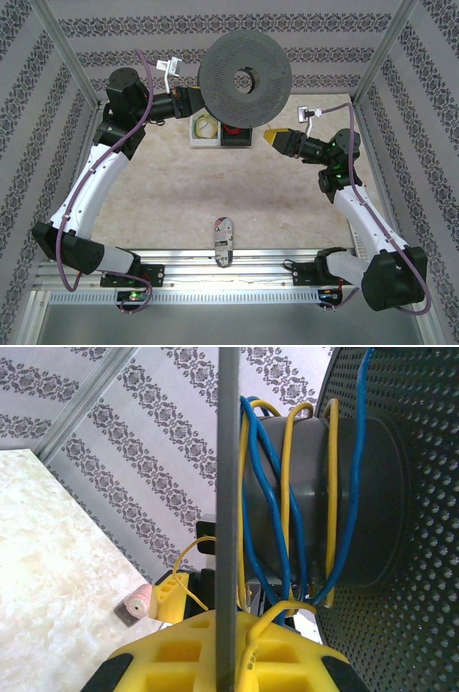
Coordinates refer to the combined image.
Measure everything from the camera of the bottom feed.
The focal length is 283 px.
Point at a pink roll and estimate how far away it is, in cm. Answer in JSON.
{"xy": [137, 604], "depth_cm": 61.8}
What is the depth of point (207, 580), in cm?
32.6
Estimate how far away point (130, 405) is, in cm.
73.5
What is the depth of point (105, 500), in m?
0.825
